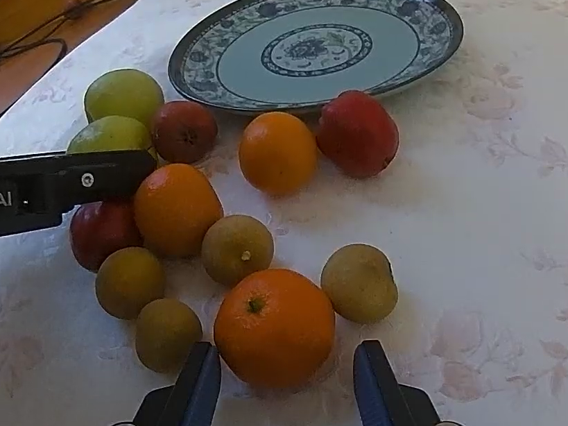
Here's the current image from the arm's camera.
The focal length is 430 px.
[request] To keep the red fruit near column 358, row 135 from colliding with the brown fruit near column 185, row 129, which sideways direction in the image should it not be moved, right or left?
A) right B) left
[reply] B) left
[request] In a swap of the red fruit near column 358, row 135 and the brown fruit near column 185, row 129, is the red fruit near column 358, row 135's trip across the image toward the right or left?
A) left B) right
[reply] A) left
